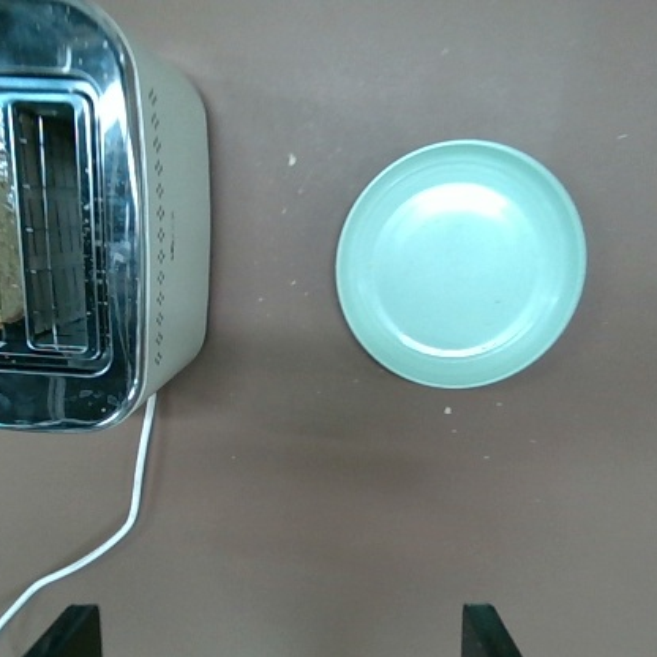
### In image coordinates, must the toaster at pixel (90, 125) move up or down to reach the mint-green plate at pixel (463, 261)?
down

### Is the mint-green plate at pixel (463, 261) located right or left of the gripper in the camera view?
right

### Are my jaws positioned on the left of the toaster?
No.

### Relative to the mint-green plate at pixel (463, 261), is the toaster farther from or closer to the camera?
closer

